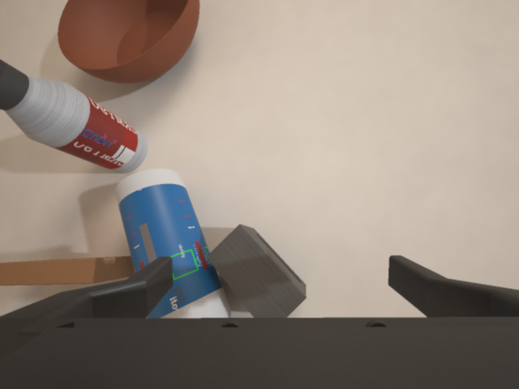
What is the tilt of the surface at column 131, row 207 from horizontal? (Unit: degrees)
7
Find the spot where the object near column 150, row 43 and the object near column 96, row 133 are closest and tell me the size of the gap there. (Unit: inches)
1.4
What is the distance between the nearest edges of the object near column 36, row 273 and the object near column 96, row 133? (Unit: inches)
3.6
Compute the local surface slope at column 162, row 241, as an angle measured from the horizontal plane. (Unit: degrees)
24
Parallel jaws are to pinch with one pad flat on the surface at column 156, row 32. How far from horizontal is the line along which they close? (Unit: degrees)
90
